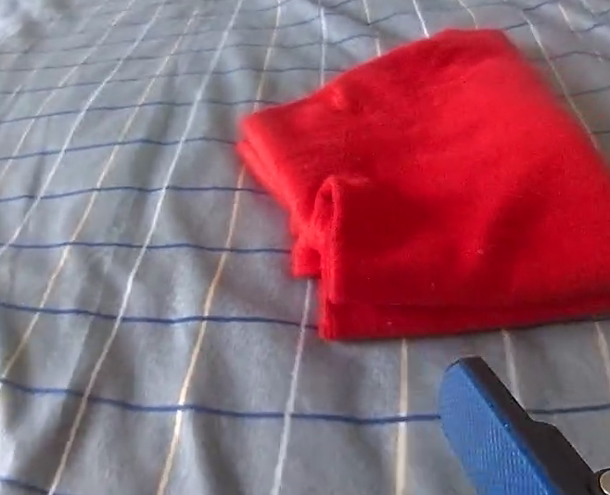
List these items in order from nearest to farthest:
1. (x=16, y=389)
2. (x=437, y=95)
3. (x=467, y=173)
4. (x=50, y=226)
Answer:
(x=16, y=389)
(x=467, y=173)
(x=50, y=226)
(x=437, y=95)

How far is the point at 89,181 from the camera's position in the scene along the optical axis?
1.191ft

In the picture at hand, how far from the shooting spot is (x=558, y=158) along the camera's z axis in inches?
11.08

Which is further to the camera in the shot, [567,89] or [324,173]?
[567,89]

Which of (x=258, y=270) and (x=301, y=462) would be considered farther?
(x=258, y=270)

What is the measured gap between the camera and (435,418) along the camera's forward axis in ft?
0.741

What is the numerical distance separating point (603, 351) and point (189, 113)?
322 millimetres

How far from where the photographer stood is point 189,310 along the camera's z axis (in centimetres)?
28.1

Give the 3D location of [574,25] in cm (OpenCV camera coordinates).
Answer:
(25.8, -19.5, 46.2)

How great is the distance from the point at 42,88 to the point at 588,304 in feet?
1.553

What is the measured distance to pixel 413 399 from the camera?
0.768 feet

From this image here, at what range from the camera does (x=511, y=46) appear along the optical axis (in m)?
0.402

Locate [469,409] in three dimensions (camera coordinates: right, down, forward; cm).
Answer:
(3.2, 3.1, 10.4)

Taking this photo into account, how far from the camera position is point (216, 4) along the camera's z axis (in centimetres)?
58.8

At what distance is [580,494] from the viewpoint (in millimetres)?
72

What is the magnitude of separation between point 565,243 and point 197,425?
0.601ft

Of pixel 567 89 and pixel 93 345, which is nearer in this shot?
pixel 93 345

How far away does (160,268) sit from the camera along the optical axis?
304 mm

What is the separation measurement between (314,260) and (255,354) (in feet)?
0.177

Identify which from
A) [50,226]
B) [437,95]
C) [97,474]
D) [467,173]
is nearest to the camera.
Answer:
[97,474]

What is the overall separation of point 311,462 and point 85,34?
0.534 m

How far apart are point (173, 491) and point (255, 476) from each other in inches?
1.31

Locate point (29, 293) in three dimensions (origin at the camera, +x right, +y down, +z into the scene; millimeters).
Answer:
(-153, 28, 295)
